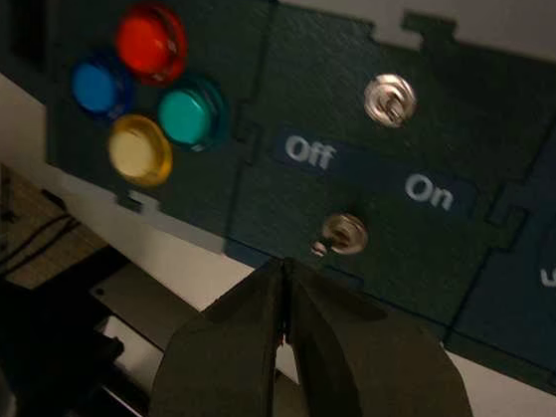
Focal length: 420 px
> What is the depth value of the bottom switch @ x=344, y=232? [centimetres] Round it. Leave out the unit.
17
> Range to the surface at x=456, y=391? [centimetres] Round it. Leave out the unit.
7
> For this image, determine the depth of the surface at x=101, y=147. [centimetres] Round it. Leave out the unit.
20
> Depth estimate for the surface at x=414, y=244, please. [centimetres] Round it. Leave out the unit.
16
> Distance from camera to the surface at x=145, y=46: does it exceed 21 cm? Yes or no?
no
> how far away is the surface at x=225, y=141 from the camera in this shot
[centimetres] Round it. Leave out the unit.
18
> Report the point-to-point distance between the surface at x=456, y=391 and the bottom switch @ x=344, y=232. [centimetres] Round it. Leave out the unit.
10
